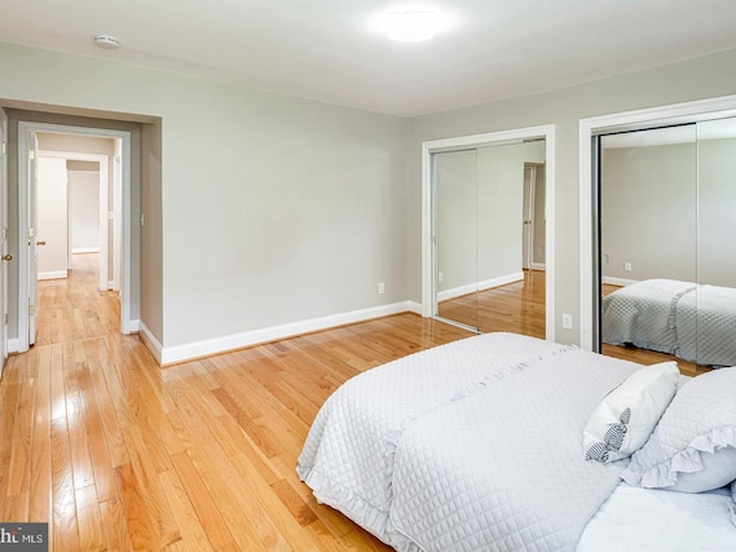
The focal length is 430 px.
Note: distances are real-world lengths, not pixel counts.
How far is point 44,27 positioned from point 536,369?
3407 mm

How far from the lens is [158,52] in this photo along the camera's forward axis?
2.98 m

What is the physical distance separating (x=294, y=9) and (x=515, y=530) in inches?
100

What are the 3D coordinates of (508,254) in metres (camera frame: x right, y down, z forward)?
(1.60, -0.25, 4.89)

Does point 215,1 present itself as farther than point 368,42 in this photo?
No

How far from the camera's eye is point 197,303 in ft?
12.3

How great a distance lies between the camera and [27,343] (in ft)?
13.0

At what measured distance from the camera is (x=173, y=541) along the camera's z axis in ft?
5.63

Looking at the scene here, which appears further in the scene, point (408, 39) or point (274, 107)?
point (274, 107)

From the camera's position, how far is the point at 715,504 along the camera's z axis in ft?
3.89

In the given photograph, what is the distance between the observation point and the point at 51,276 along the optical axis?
7.78 meters

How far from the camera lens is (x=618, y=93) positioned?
11.1 feet

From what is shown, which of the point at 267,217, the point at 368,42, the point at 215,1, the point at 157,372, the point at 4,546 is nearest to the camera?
the point at 4,546

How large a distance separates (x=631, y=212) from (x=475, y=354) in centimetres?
218

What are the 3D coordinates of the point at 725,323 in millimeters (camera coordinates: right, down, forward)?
(2557, 343, 3060)

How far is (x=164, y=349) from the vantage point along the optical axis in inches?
143

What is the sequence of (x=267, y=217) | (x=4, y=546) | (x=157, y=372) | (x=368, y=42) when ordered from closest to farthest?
(x=4, y=546), (x=368, y=42), (x=157, y=372), (x=267, y=217)

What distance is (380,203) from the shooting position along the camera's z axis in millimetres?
5050

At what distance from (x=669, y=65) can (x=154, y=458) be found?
13.9 feet

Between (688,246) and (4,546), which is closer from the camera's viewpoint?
(4,546)

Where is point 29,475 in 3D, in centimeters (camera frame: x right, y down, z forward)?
(-167, 98, 214)

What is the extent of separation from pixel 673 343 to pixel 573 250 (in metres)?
1.03

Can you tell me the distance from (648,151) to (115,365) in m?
4.65
